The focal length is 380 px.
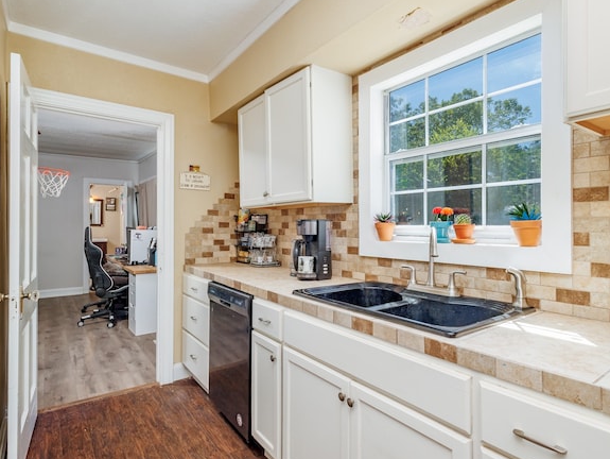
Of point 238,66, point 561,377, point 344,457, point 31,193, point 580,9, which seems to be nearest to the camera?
point 561,377

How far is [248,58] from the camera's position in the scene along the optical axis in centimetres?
254

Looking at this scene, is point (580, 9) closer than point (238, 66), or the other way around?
point (580, 9)

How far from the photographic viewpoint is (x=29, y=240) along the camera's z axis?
2038 mm

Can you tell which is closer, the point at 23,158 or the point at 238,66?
the point at 23,158

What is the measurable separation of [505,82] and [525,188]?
1.60ft

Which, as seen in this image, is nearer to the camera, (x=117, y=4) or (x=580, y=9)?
(x=580, y=9)

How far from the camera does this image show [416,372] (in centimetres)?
112

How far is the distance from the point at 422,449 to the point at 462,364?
0.31m

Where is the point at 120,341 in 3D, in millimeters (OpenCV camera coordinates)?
(-1922, 1164, 3937)

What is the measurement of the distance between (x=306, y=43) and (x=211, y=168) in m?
1.48

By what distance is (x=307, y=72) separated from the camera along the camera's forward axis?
6.90ft

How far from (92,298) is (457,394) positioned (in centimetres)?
650

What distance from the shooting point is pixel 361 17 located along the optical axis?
64.5 inches

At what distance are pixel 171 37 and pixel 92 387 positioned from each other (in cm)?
256

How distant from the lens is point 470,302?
153 cm

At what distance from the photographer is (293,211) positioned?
9.36ft

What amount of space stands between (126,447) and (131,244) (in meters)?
3.28

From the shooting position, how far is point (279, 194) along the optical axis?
2.40 meters

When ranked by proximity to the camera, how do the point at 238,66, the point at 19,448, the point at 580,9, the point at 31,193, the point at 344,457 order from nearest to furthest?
the point at 580,9
the point at 344,457
the point at 19,448
the point at 31,193
the point at 238,66

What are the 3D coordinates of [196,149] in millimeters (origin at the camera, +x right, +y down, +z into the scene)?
(-882, -654, 3068)

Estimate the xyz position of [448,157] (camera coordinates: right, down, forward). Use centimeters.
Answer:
(72, -36, 190)

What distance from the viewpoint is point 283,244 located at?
294 cm
